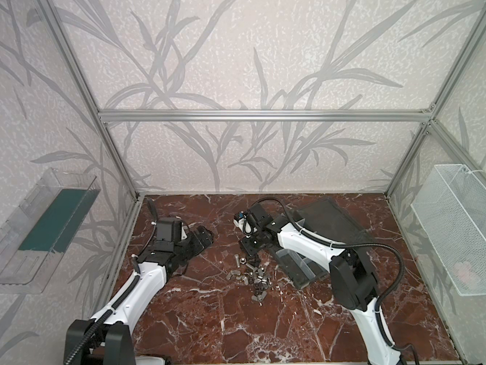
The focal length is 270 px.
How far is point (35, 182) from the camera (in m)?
0.715
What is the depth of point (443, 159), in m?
0.945
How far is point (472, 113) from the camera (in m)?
0.821
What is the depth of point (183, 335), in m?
0.842
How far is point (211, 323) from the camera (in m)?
0.867
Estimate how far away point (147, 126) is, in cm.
101.6
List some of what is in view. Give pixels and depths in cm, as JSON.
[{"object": "aluminium frame crossbar", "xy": [119, 114], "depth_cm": 96.2}, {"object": "white wire mesh basket", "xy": [479, 257], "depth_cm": 77.4}]
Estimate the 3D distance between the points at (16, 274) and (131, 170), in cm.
65.1
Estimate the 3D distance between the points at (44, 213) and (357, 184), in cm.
119.9
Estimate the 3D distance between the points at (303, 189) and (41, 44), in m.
1.047
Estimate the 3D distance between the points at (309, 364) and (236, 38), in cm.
100.0
